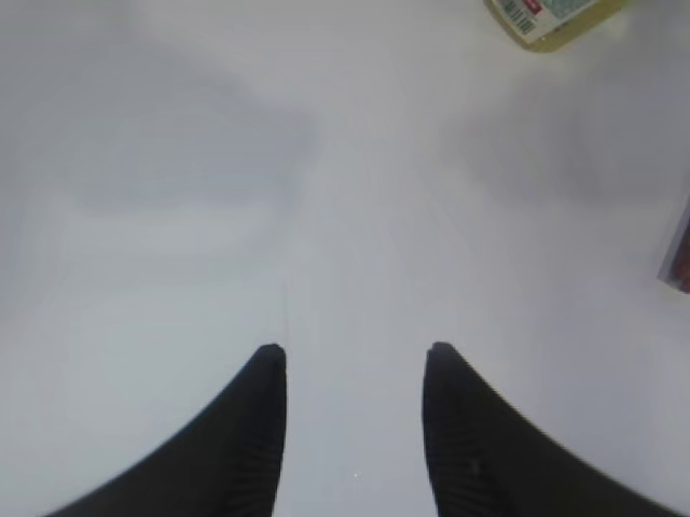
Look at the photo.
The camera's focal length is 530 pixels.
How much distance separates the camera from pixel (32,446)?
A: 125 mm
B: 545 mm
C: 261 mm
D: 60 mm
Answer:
C
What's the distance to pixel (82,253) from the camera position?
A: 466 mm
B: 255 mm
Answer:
B
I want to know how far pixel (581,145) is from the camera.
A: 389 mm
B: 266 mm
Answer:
B
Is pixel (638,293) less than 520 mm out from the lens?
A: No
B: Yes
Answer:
B
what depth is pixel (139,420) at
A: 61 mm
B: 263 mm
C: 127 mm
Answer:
B
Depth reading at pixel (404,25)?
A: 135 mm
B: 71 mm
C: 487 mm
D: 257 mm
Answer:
D
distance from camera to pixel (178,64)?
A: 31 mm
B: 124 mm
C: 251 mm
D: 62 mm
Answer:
C
